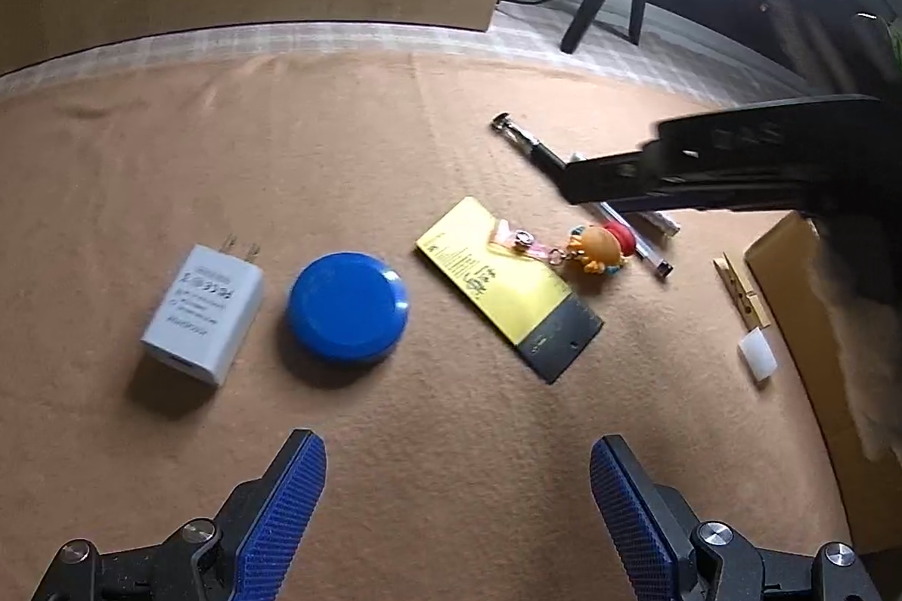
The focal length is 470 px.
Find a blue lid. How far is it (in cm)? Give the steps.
Position in the image: (349, 307)
Edge pixels: (288, 306), (408, 306)
Apparent size = 408 - 288 = 120 px
Physical size ≈ 4.9 cm
Distance from the camera = focal length × physical size / apparent size = 470 × 4.9 / 120 = 19.2 cm
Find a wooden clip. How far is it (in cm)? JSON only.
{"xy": [731, 270], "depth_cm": 27.3}
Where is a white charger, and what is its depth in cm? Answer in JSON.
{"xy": [198, 327], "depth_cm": 15.2}
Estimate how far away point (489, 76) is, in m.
0.31
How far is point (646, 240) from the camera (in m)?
0.27
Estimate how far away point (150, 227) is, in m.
0.19
